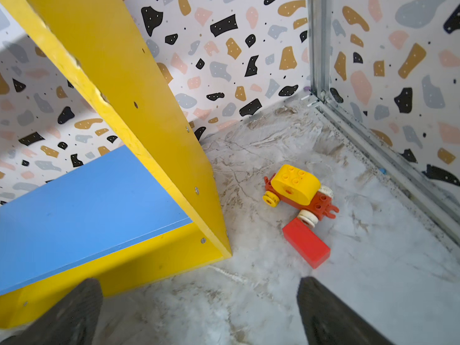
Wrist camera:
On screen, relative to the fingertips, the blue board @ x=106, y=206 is higher.
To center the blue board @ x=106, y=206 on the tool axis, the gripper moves 5.8 inches left and 4.1 inches down.
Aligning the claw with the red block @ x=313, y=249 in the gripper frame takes 5.9 inches right and 5.0 inches down.
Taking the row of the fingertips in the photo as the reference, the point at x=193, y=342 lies below it.
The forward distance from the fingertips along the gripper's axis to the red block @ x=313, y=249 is 5.6 inches.
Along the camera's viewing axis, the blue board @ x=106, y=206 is 12.6 inches out.
